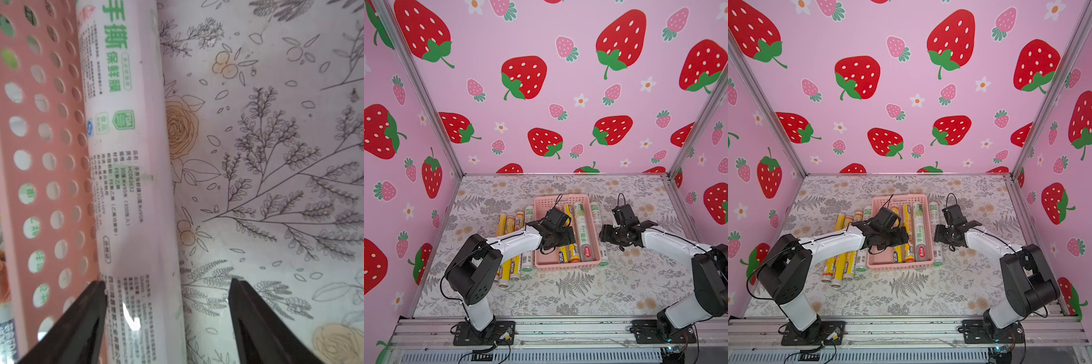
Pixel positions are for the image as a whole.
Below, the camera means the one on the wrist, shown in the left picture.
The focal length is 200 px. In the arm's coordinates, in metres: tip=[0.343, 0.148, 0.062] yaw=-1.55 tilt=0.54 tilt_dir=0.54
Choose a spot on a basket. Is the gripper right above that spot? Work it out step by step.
Basket: at (42, 141)
Spot straight below the gripper: (176, 278)
Error right in the image ≈ -0.062 m
Error up in the image ≈ 0.067 m
Image right, in the arm's axes = (cos(yaw), sin(yaw)) = (cos(-1.55), sin(-1.55)) = (0.021, -1.000)
Image up, in the arm's axes = (-sin(yaw), cos(yaw)) = (1.000, 0.021)
Move = error right × image right + error up × image up = -0.062 × (0.021, -1.000) + 0.067 × (1.000, 0.021) = (0.066, 0.063) m
Goal = tip + move = (0.343, 0.148) + (0.066, 0.063) = (0.409, 0.211) m
Length of the move = √(0.066² + 0.063²) = 0.091 m
Lined up (within 0.02 m)? 0.091 ≥ 0.02, so no
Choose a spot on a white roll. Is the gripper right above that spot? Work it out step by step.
White roll: at (130, 173)
Spot straight below the gripper: (176, 278)
Error right in the image ≈ -0.021 m
Error up in the image ≈ 0.052 m
Image right, in the arm's axes = (cos(yaw), sin(yaw)) = (cos(-1.55), sin(-1.55)) = (0.021, -1.000)
Image up, in the arm's axes = (-sin(yaw), cos(yaw)) = (1.000, 0.021)
Move = error right × image right + error up × image up = -0.021 × (0.021, -1.000) + 0.052 × (1.000, 0.021) = (0.052, 0.022) m
Goal = tip + move = (0.343, 0.148) + (0.052, 0.022) = (0.395, 0.170) m
Length of the move = √(0.052² + 0.022²) = 0.056 m
Lined up (within 0.02 m)? 0.056 ≥ 0.02, so no
